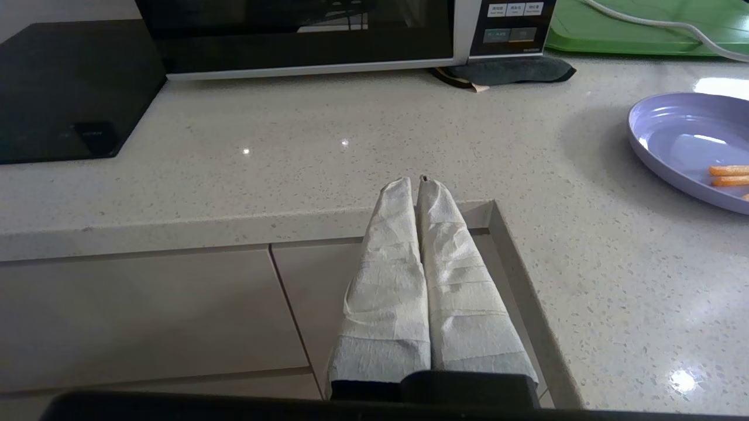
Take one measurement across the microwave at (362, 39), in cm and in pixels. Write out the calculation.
Real size ~ 48.3 cm
Endpoints: (153, 39), (545, 39)
Size in pixels = 545 - 153 = 392 px
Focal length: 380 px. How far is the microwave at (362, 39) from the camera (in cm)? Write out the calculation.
Depth = focal length * real size / size in pixels = 380 * 48.3 / 392 = 46.8 cm
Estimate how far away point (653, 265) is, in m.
0.30
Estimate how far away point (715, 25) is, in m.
0.61
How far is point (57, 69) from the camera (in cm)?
56.0
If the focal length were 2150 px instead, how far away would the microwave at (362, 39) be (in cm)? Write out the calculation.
Depth = focal length * real size / size in pixels = 2150 * 48.3 / 392 = 264.9 cm
